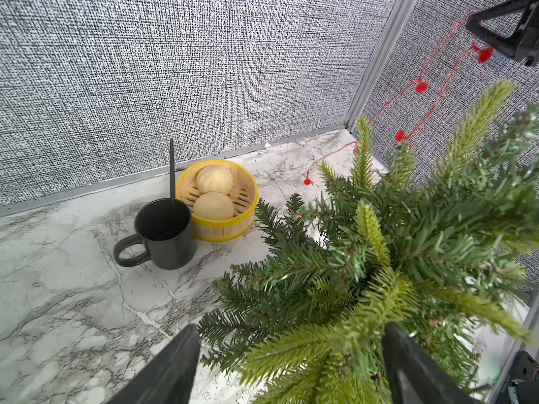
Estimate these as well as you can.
(1) If x were measured leftward from the right edge, which of the black mug and the image centre would have the higher x, the centre or the object?
A. the centre B. the object
Solution: B.
(2) Splitting the photo down the middle, which half would be safe to throw away if the black mug is needed, right or left?
A. right B. left
Solution: A.
